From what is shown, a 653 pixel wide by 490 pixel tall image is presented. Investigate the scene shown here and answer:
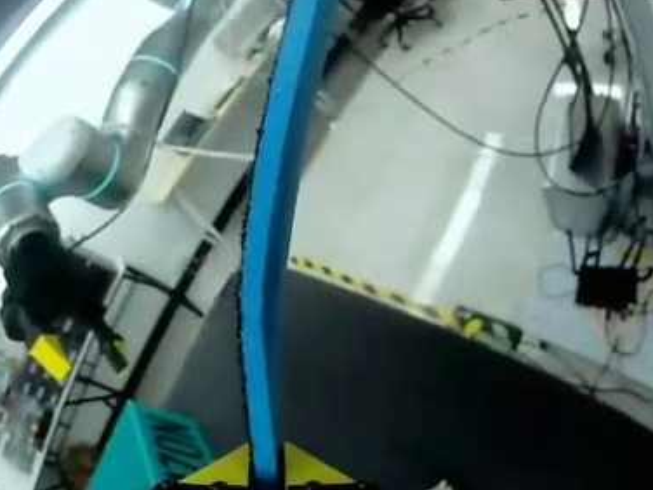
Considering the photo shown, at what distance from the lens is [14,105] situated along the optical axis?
200.6 centimetres

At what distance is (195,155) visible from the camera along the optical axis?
7.857 ft

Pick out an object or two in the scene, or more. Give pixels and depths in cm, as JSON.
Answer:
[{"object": "blue-edged insole", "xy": [278, 193], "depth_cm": 6.9}]

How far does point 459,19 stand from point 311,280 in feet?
9.319

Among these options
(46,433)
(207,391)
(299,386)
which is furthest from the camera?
(46,433)

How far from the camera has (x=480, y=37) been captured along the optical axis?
2132mm

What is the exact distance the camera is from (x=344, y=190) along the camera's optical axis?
2.247 metres

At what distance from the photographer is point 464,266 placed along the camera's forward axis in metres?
1.373

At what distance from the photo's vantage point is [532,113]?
4.944ft

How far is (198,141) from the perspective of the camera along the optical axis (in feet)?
8.147

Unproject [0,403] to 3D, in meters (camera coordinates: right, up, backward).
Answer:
(-2.854, -1.299, -2.048)

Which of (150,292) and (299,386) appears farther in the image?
(150,292)

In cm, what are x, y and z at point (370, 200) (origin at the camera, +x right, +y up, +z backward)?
(24.7, 24.8, -202.1)

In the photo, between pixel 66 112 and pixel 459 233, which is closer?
pixel 459 233

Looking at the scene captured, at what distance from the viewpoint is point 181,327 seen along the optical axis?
113.66 inches

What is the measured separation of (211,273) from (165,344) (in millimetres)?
757

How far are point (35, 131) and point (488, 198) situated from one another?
3.110 m

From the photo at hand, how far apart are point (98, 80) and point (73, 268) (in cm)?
291.1
